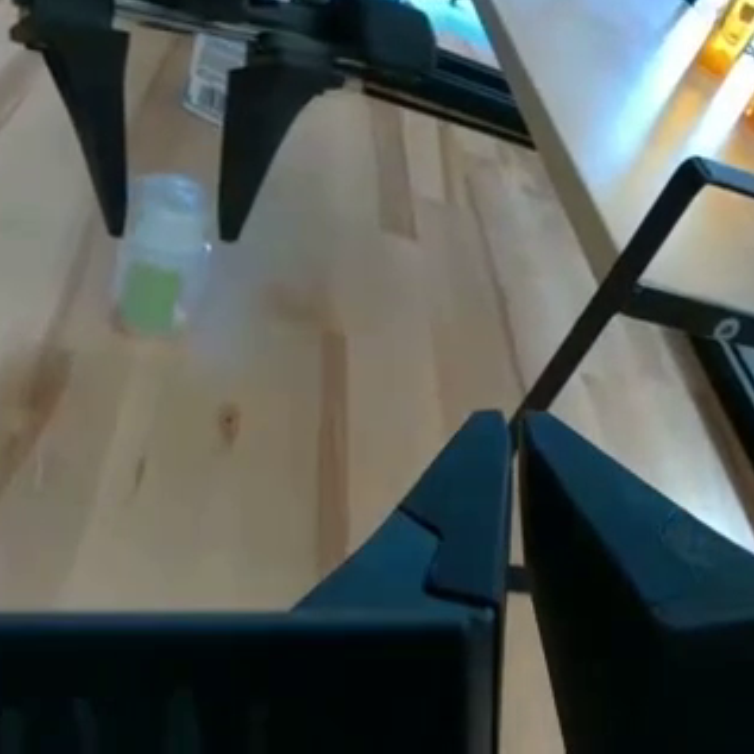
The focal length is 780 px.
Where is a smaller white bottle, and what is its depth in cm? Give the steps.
Location: (165, 250)
Edge pixels: (150, 336), (175, 174)
Size in the image = √((175 - 150)² + (336 - 174)²) = 164 px
Actual size ≈ 6.7 cm
Depth = focal length × actual size / size in the image = 780 × 6.7 / 164 = 31.9 cm
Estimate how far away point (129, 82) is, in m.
0.454
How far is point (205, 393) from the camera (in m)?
0.305
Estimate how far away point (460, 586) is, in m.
0.061
